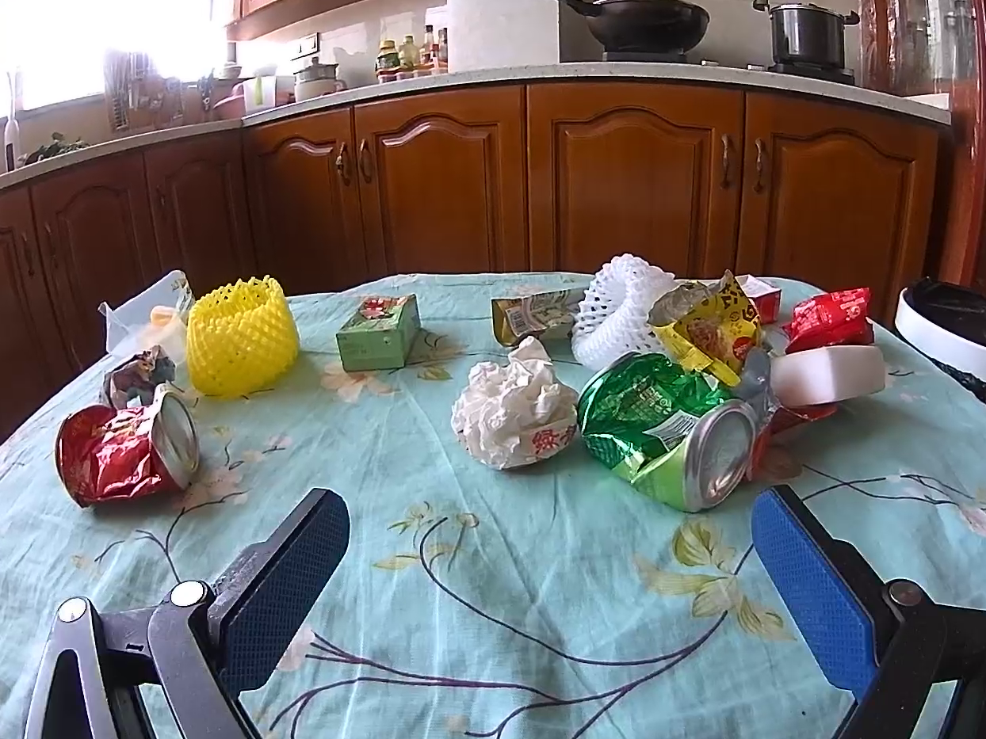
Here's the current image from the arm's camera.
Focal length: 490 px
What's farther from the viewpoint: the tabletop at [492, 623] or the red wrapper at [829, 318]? the red wrapper
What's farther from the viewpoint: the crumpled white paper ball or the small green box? the small green box
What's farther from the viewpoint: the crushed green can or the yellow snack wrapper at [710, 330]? the yellow snack wrapper
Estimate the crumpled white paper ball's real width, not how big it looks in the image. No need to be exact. My estimate is 6 centimetres.
